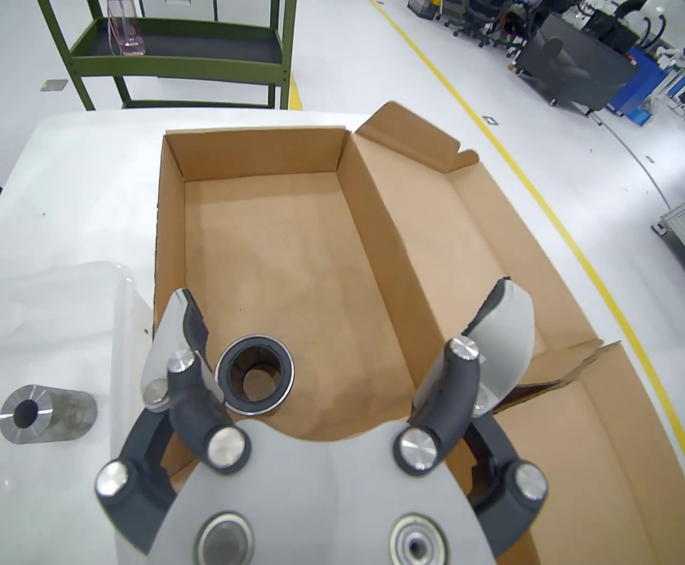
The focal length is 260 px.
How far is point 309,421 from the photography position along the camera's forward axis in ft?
0.704

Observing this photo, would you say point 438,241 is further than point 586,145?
No

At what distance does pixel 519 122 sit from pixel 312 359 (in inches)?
98.88

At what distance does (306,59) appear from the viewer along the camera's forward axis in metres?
1.766

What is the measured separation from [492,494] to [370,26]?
3.331 meters

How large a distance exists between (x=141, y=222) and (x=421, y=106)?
1949 millimetres

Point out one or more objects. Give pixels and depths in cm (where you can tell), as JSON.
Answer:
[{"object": "grey metal cylinder", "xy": [49, 411]}, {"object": "green shelf cart", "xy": [176, 49], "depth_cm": 81.2}]

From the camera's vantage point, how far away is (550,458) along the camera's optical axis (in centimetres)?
18.4

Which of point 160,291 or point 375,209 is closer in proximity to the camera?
point 160,291

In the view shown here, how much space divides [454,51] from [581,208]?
2079mm

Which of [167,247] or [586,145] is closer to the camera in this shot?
[167,247]

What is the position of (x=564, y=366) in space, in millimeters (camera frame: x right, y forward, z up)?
(192, 198, -78)

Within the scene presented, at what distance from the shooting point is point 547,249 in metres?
1.222

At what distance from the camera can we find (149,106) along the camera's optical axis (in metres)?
1.058

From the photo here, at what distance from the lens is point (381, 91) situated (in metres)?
1.703

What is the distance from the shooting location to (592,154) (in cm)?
187.1

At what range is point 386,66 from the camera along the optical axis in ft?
6.285

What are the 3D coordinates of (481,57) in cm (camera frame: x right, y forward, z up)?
(153.5, 246.5, 223.5)
